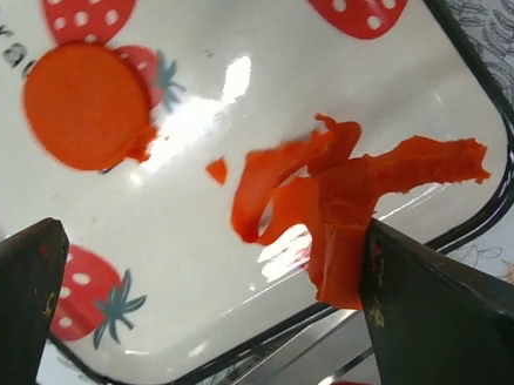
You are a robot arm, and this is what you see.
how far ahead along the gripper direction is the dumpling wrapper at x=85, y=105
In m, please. 0.099 metres
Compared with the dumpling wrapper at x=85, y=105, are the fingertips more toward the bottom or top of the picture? bottom
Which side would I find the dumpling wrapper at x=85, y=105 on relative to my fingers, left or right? left
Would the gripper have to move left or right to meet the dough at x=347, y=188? right
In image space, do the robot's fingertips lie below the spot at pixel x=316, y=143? yes
